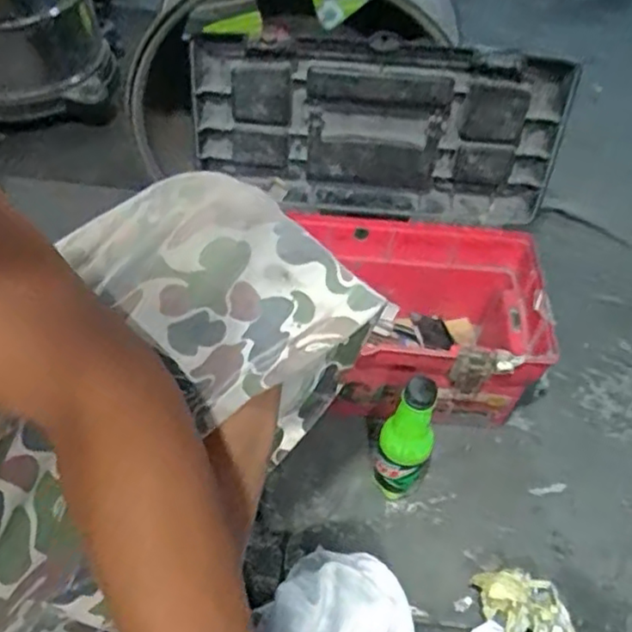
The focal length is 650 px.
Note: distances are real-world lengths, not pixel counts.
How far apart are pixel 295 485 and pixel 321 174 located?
0.386m

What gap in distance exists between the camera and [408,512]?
756 mm

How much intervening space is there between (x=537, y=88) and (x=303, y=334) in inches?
19.95

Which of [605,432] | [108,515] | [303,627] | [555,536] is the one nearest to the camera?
[108,515]

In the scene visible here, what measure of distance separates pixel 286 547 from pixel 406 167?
48.3 cm

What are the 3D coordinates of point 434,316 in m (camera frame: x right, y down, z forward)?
(0.167, 0.000, 0.918)

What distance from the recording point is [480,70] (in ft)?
2.398

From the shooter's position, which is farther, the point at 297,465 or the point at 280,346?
the point at 297,465

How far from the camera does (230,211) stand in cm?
37.5

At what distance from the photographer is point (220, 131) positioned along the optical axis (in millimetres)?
805

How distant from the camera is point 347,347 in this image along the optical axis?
0.477 meters

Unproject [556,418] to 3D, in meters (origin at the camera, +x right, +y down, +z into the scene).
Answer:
(0.315, 0.134, 0.855)

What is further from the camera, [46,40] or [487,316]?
[46,40]

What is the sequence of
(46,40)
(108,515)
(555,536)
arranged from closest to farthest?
(108,515), (555,536), (46,40)

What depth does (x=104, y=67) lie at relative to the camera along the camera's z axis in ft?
4.022

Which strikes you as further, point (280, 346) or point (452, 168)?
point (452, 168)

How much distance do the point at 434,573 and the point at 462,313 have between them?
349 millimetres

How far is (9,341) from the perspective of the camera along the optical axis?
10.24 inches

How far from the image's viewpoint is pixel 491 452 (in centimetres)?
81.1

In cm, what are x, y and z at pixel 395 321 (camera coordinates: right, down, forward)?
(11.2, 0.7, 92.5)

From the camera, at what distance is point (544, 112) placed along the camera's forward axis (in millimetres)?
757

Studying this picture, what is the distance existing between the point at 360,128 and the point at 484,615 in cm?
56.5

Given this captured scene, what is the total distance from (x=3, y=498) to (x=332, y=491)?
0.479 meters
